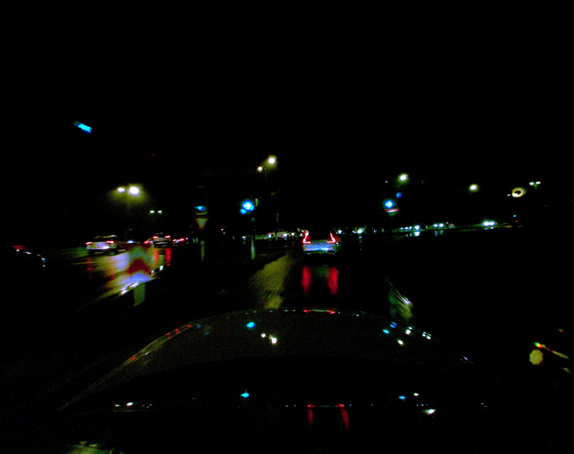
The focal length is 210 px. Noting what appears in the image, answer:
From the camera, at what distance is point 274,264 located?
9127 mm

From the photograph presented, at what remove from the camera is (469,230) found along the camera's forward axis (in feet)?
72.6

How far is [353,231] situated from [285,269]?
30.7 m

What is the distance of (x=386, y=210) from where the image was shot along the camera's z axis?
12177mm

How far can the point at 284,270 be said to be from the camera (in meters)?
7.89

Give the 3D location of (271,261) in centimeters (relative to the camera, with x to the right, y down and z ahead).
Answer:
(-88, 164, 984)

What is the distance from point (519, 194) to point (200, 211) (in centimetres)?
3663

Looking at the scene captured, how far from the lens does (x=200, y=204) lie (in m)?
31.2

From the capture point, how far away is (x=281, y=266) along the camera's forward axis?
28.6 feet

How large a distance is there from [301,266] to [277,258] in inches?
97.7

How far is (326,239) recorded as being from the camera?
10.0 m

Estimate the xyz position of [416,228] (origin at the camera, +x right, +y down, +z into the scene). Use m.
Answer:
(26.48, 0.62, 45.35)

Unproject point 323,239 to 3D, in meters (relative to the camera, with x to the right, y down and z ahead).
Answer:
(1.51, 0.65, 10.05)

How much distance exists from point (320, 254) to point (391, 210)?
17.2 feet

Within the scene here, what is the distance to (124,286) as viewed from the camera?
20.5 feet

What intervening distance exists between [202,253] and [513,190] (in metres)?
29.0

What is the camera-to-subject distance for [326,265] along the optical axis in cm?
875
